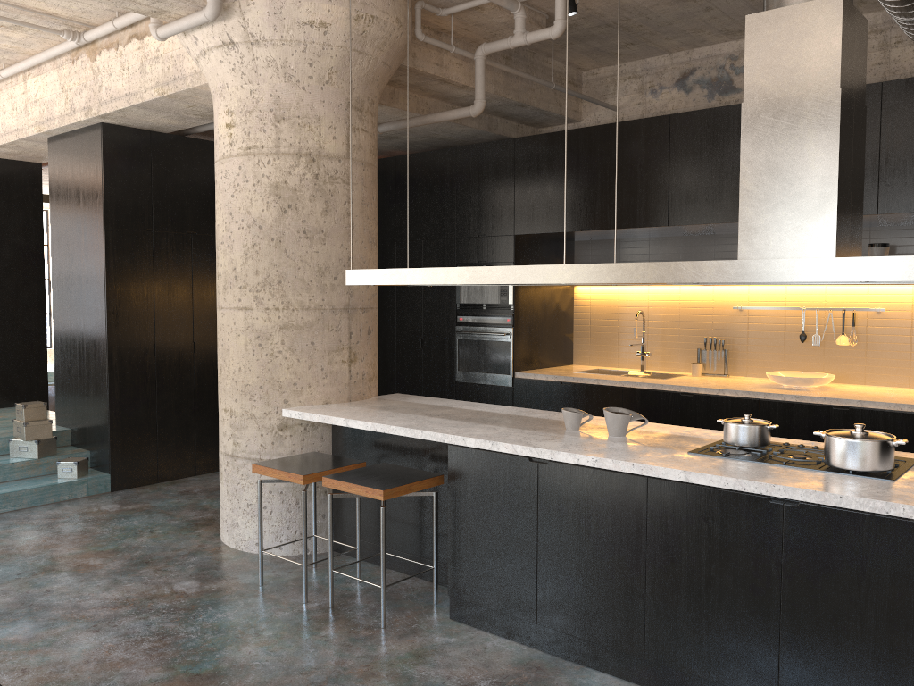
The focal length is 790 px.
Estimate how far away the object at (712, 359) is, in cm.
680.7
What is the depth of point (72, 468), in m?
6.403
